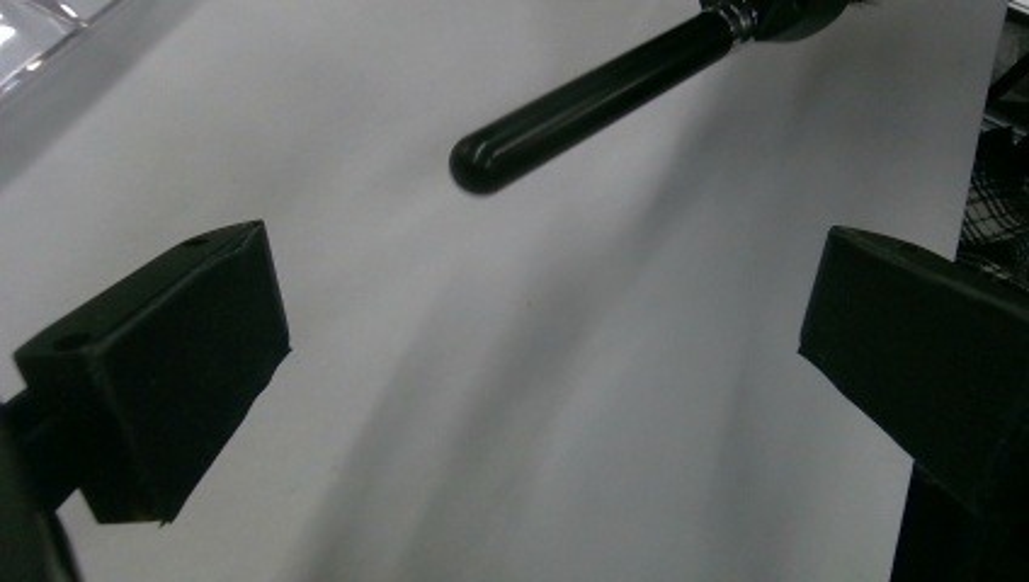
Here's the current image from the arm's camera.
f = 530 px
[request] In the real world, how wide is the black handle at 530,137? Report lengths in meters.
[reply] Maybe 0.01 m.
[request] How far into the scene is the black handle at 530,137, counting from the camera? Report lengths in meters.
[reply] Close to 0.10 m.
